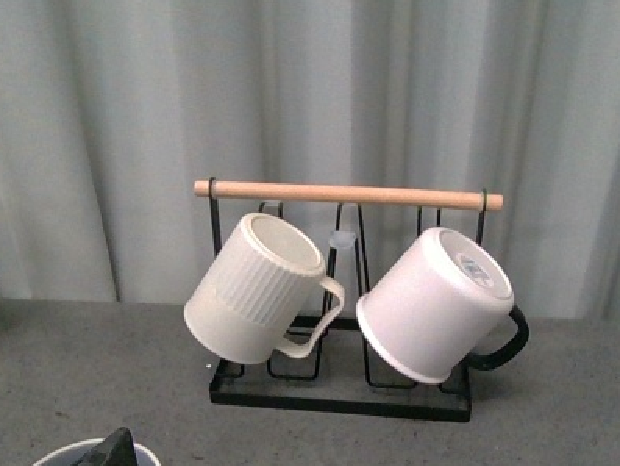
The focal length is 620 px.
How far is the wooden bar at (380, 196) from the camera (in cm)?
50.1
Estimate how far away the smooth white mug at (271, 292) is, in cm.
48.7
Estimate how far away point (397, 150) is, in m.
0.64
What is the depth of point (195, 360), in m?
0.60
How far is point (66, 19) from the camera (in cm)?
55.4
